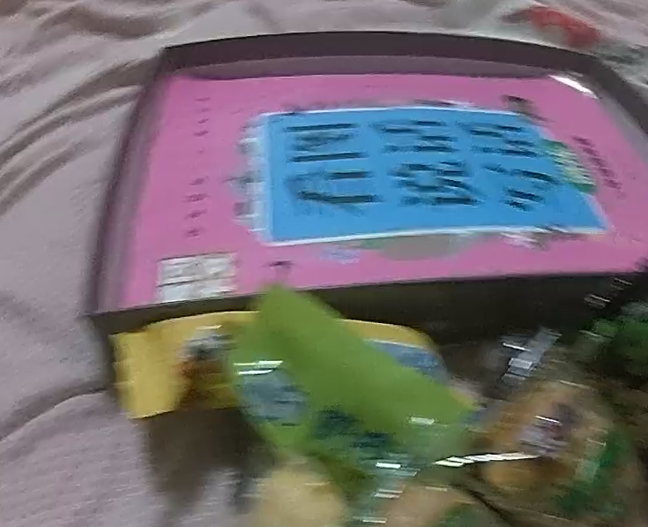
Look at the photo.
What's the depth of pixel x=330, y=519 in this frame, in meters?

around 0.126 m

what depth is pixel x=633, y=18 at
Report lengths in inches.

around 19.1 in

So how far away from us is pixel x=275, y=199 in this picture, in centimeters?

around 25.2 cm

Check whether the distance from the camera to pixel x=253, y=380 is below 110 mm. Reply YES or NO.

NO

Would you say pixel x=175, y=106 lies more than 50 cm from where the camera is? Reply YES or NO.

NO

